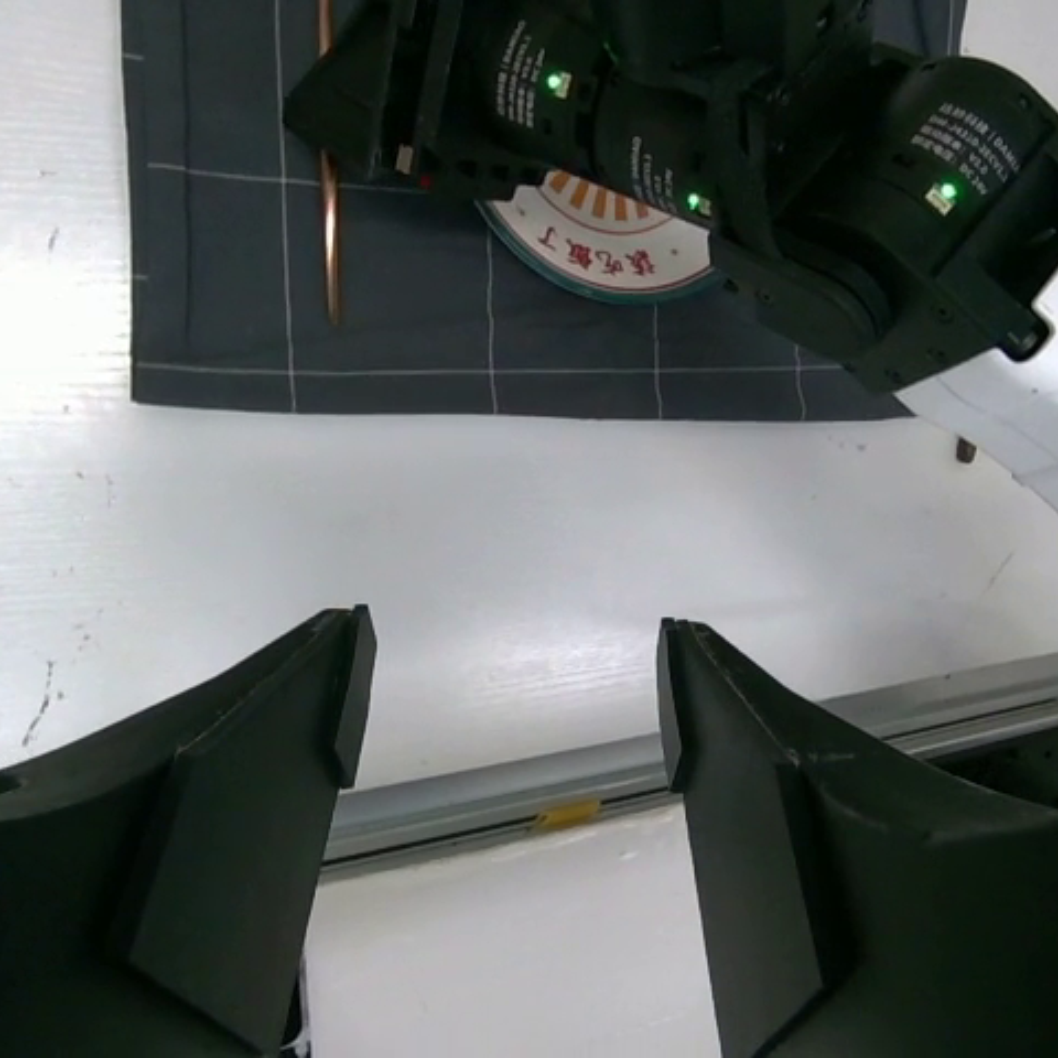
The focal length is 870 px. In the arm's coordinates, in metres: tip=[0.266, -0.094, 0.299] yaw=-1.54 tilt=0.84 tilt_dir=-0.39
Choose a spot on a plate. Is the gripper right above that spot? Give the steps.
Plate: at (600, 243)
Spot straight below the gripper: (281, 496)
Offset right in the picture ≈ 0.161 m
Offset up in the picture ≈ 0.127 m
Picture right, in the arm's axes = (cos(yaw), sin(yaw)) = (cos(-1.54), sin(-1.54)) = (0.031, -1.000)
Picture up, in the arm's axes = (-sin(yaw), cos(yaw)) = (1.000, 0.031)
Move = offset right × picture right + offset up × picture up = 0.161 × (0.031, -1.000) + 0.127 × (1.000, 0.031) = (0.132, -0.157) m
Goal = tip + move = (0.266, -0.094) + (0.132, -0.157) = (0.398, -0.251) m
Length of the move = √(0.132² + (-0.157)²) = 0.205 m
Lined up (within 0.02 m)? 0.205 ≥ 0.02, so no
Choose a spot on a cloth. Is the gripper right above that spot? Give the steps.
Cloth: at (448, 329)
Spot straight below the gripper: (281, 496)
Offset right in the picture ≈ 0.082 m
Offset up in the picture ≈ 0.081 m
Picture right, in the arm's axes = (cos(yaw), sin(yaw)) = (cos(-1.54), sin(-1.54)) = (0.031, -1.000)
Picture up, in the arm's axes = (-sin(yaw), cos(yaw)) = (1.000, 0.031)
Move = offset right × picture right + offset up × picture up = 0.082 × (0.031, -1.000) + 0.081 × (1.000, 0.031) = (0.084, -0.079) m
Goal = tip + move = (0.266, -0.094) + (0.084, -0.079) = (0.350, -0.173) m
Length of the move = √(0.084² + (-0.079)²) = 0.115 m
Lined up (within 0.02 m)? 0.115 ≥ 0.02, so no
